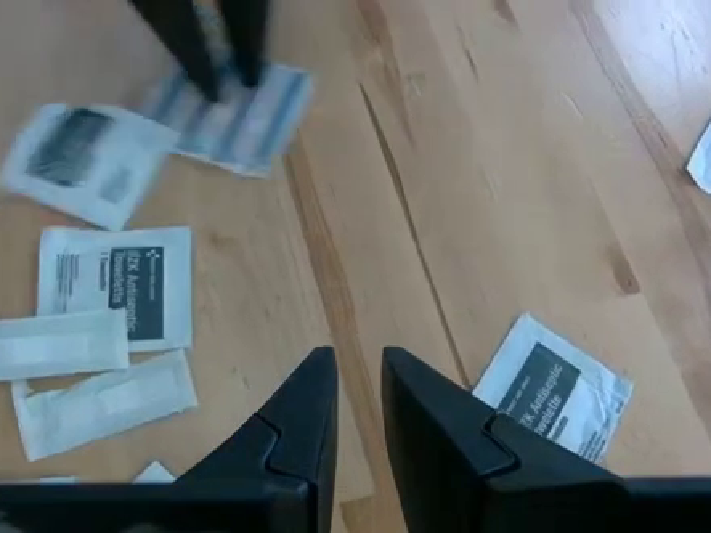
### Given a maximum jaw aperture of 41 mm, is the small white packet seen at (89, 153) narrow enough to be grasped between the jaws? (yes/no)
No.

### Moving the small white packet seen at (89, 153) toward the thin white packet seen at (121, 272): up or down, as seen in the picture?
down

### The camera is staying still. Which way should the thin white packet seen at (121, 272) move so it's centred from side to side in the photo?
right

